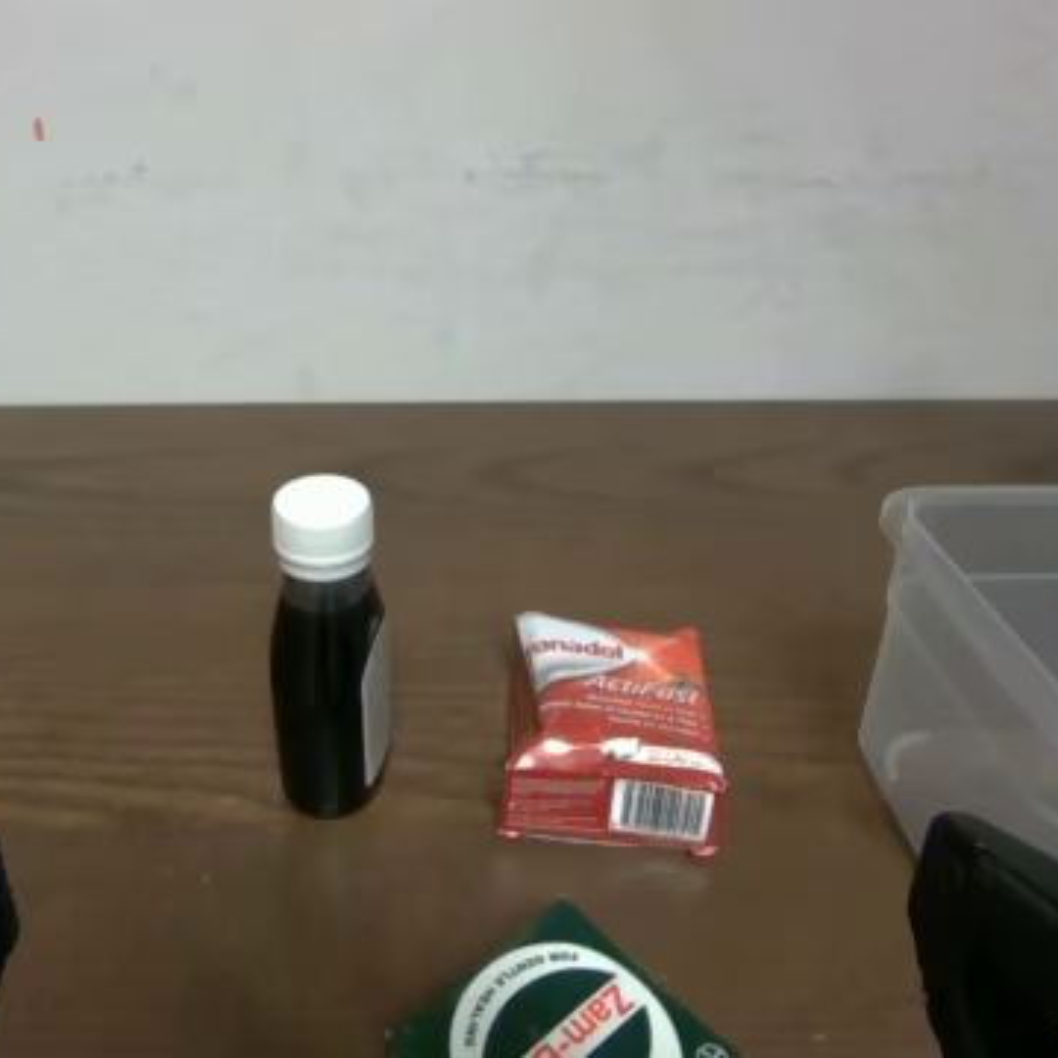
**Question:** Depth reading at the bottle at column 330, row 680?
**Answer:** 291 millimeters

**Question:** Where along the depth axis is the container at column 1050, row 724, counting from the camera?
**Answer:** 224 millimeters

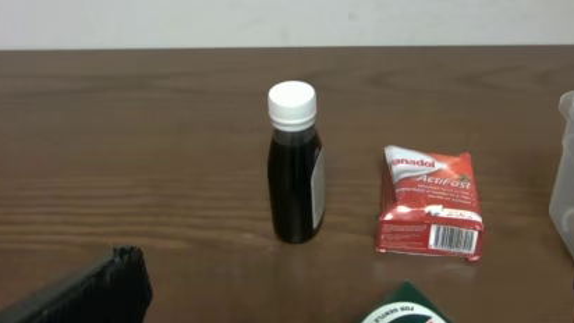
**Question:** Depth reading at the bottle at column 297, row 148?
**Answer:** 284 millimeters

